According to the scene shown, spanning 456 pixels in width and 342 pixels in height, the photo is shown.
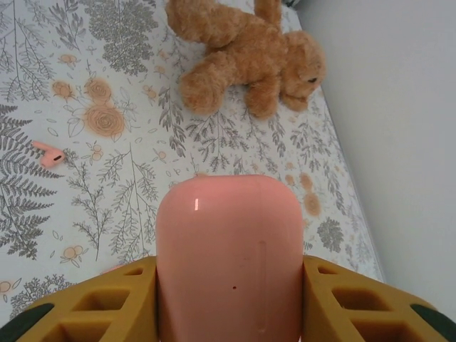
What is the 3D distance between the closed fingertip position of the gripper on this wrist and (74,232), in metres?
0.242

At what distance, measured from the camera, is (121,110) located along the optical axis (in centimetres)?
35.2

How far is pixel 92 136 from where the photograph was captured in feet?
1.051

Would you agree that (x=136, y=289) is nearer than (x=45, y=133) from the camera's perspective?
Yes

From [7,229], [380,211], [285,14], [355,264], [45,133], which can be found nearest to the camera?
[7,229]

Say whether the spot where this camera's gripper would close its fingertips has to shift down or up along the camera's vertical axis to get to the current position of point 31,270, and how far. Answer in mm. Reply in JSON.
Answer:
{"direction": "down", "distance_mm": 56}

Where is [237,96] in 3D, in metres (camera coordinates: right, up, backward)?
(0.015, 0.124, -0.470)

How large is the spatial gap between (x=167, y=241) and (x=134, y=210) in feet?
0.836

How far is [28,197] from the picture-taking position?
26.8 centimetres

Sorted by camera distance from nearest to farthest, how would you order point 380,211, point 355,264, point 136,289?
point 136,289
point 355,264
point 380,211

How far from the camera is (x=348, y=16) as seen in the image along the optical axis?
64.0 cm

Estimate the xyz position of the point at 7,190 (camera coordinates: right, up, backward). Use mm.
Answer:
(-207, -19, -261)

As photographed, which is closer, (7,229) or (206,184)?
(206,184)

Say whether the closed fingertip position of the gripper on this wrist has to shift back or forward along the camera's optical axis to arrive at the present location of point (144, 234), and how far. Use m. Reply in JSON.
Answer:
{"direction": "forward", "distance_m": 0.220}

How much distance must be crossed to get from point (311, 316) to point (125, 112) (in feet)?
1.103

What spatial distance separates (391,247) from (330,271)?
556mm

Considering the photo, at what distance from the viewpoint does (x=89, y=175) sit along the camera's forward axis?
0.305 metres

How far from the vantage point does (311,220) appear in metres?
0.459

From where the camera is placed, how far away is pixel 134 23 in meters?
0.411

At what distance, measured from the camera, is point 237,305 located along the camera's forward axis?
7.8cm

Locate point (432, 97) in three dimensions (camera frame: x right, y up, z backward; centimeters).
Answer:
(36.1, 12.9, -49.2)

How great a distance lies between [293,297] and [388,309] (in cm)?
2.4

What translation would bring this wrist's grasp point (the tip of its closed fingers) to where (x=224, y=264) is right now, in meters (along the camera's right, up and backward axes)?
(-0.002, 0.008, 0.016)

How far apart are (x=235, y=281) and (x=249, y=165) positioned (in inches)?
14.05

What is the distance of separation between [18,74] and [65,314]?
1.102 ft

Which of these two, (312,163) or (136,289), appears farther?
(312,163)

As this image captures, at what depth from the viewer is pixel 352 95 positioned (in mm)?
623
